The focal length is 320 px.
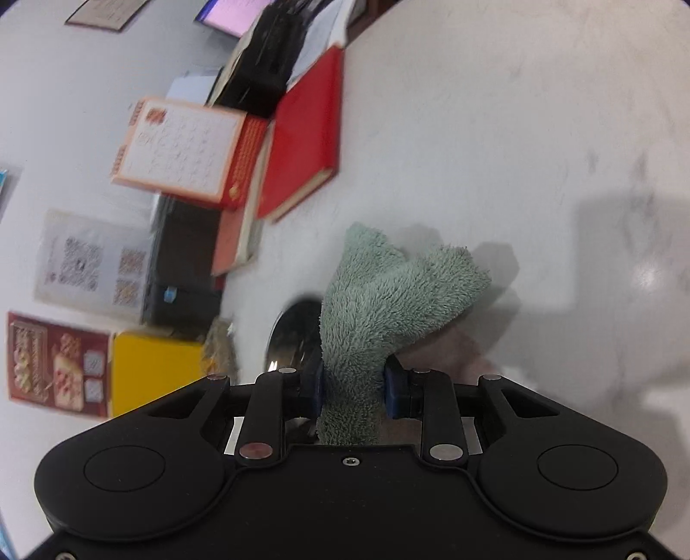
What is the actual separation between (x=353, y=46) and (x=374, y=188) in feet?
0.93

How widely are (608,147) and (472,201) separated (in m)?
0.10

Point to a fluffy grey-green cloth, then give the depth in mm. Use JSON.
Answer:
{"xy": [388, 293], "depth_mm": 129}

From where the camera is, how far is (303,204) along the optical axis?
1.328ft

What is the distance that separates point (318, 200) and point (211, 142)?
0.875 feet

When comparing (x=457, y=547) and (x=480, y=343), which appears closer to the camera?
(x=457, y=547)

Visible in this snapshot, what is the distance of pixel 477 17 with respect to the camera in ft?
0.67

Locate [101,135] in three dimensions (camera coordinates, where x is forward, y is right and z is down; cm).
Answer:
(69.5, -75.7, -44.6)

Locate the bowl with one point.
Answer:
(293, 336)

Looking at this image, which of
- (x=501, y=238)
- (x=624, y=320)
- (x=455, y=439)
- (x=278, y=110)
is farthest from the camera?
(x=278, y=110)

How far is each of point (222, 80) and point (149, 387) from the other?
77.3 cm

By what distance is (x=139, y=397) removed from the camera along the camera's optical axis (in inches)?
21.52

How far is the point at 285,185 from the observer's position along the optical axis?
1.339 ft

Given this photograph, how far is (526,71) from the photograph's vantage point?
166 mm

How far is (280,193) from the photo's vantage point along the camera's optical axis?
1.358ft

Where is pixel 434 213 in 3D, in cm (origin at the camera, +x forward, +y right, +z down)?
(22.3, 6.1, -4.9)

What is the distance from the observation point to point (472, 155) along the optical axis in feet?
0.66

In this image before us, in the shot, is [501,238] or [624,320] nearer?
[624,320]

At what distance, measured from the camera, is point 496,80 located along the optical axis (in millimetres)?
187
